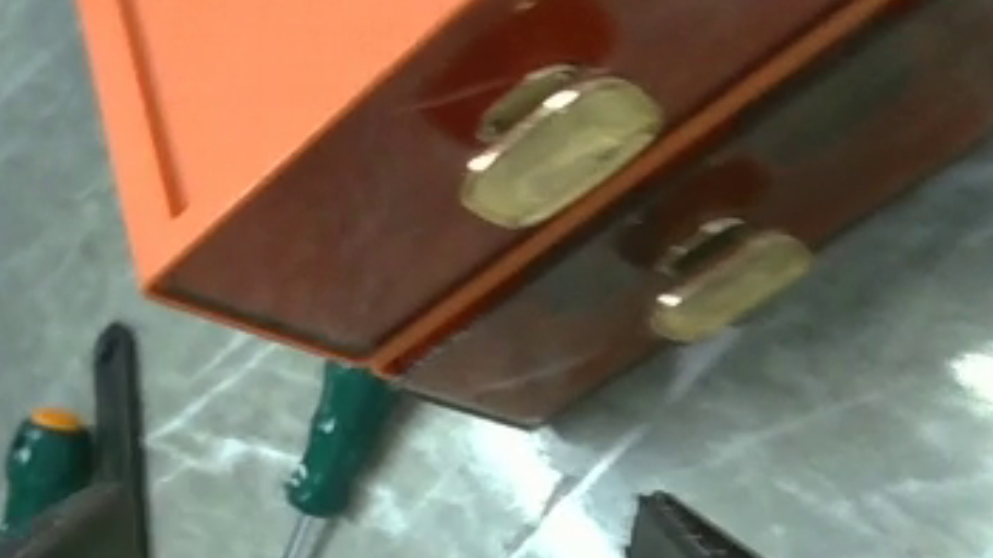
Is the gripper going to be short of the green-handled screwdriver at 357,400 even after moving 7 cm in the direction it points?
yep
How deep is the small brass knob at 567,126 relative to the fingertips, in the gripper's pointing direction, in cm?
Something like 8.7 cm.
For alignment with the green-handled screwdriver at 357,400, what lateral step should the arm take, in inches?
0.6 in to the left, approximately.
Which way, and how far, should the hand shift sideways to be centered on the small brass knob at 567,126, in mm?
My estimate is 33 mm to the right.
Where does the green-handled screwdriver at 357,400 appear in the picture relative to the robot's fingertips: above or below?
The green-handled screwdriver at 357,400 appears above the robot's fingertips in the picture.
